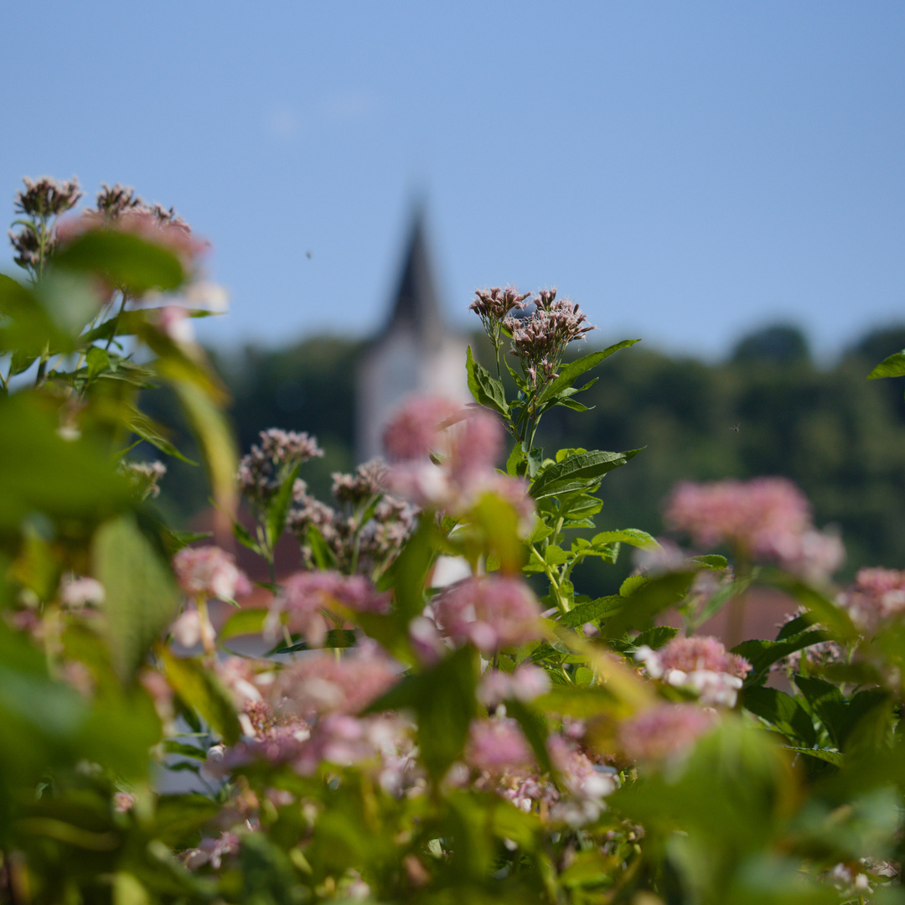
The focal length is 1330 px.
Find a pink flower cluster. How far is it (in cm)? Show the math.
Location: (756, 523)
Edges: (672, 494), (843, 551)
Size in pixels = sqrt((843 - 672)^2 + (551 - 494)^2) = 180 px
Real size: about 6.9 cm
Distance from the camera = focal length * real size / size in pixels = 1330 * 6.9 / 180 = 51.0 cm
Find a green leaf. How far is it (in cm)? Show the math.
Location: (132, 591)
Edges: (123, 518), (135, 671)
Size in pixels = sqrt((135 - 123)^2 + (671 - 518)^2) = 153 px
Real size: about 5.5 cm
Distance from the camera = focal length * real size / size in pixels = 1330 * 5.5 / 153 = 47.8 cm
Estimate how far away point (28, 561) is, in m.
0.509
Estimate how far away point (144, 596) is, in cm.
47.5
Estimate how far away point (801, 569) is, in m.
0.500
